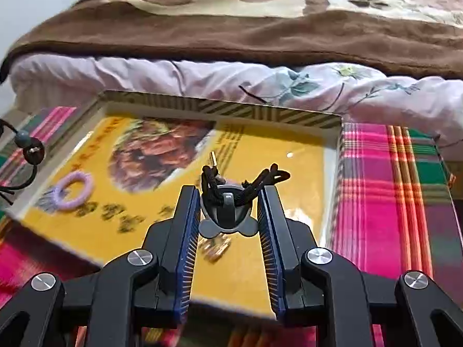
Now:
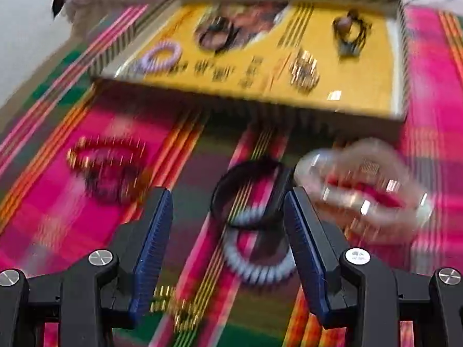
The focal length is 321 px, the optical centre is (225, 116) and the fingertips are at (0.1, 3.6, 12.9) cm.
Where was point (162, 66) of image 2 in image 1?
[71, 204]
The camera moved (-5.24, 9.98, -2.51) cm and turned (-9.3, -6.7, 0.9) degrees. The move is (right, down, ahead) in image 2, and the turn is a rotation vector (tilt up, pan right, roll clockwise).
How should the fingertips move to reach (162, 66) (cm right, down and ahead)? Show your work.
In image 1: (71, 204)
Lens distortion: too large to triangulate
Depth by eye ≈ 35.2 cm
Right of the camera ≈ -7.1 cm
Down from the camera ≈ -5.6 cm
Offset = (right, down, depth) − fingertips = (-7.1, -5.6, 35.2) − (0.1, 3.6, 12.9) = (-7.2, -9.2, 22.3) cm
Between the fingers? no
